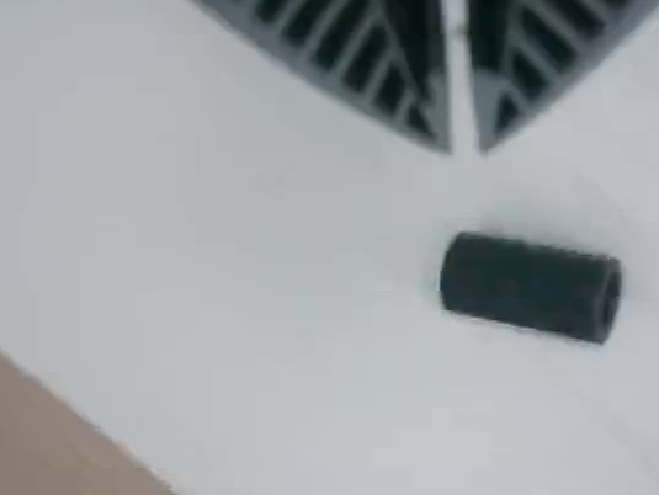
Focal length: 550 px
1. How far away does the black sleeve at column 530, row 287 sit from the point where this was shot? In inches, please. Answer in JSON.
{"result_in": 9.8}
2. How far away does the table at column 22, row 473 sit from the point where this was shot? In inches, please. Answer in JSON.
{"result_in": 7.7}
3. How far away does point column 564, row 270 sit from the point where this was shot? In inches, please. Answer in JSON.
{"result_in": 9.9}
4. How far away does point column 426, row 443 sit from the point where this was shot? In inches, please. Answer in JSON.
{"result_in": 9.2}
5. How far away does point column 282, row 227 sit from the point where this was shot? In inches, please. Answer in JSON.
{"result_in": 10.5}
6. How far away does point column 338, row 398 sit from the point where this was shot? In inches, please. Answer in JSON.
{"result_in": 9.2}
